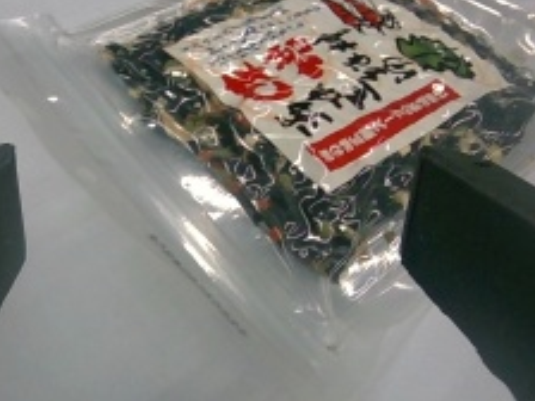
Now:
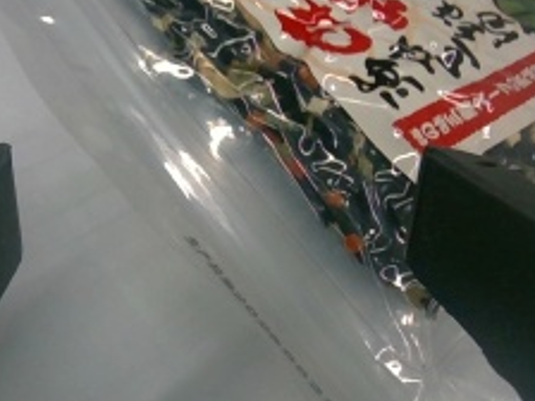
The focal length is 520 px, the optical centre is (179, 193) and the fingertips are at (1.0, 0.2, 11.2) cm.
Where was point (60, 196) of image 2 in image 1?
[63, 218]
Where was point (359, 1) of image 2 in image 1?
[286, 60]
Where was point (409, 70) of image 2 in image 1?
[321, 107]
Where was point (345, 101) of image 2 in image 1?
[270, 135]
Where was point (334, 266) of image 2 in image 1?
[266, 252]
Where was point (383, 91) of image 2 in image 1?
[299, 125]
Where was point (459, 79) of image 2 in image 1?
[363, 110]
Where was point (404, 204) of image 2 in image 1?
[318, 203]
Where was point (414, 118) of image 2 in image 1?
[324, 142]
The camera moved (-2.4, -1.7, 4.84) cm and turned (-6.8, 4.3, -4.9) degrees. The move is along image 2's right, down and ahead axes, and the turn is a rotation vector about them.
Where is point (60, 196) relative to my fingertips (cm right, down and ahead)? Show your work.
Match in image 1: (63, 218)
Lens distortion: small
With the camera's turn undone = (63, 218) rotated by (6.8, -4.3, 4.9) degrees = (22, 144)
Parallax in y = 144 − 196 = -52 px
Pixels from centre = 144 − 193 = -49 px
Depth = (focal length × move down − pixels from centre × move ahead) ÷ parallax = (520 × (-1.7) − (-49) × 4.84) ÷ (-52) = (-884 − (-237.16)) ÷ (-52) = -646.84 ÷ (-52) = 12.4 cm
Right of the camera = (x − centre x) × depth ÷ focal length = (60 − 179) × 12.4 ÷ 520 = -2.8 cm
Down from the camera = (y − centre y) × depth ÷ focal length = (196 − 193) × 12.4 ÷ 520 = 0.1 cm
Offset = (right, down, depth) − fingertips = (-2.8, 0.1, 12.4) − (1.0, 0.2, 11.2) = (-3.8, -0.1, 1.2) cm
Would the fingertips close on that exact spot? maybe
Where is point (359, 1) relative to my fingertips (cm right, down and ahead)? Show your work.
Match in image 1: (286, 60)
Lens distortion: small
With the camera's turn undone = (286, 60) rotated by (6.8, -4.3, 4.9) degrees = (263, 3)
Parallax in x = 263 − 359 = -96 px
Pixels from centre = 263 − 179 = 84 px
Depth = (focal length × move right − pixels from centre × move ahead) ÷ parallax = (520 × (-2.4) − 84 × 4.84) ÷ (-96) = (-1248 − 406.56) ÷ (-96) = -1654.56 ÷ (-96) = 17.2 cm
Right of the camera = (x − centre x) × depth ÷ focal length = (359 − 179) × 17.2 ÷ 520 = 6.0 cm
Down from the camera = (y − centre y) × depth ÷ focal length = (1 − 193) × 17.2 ÷ 520 = -6.4 cm
Offset = (right, down, depth) − fingertips = (6.0, -6.4, 17.2) − (1.0, 0.2, 11.2) = (5.0, -6.6, 6.0) cm
Would the fingertips close on that exact spot? no
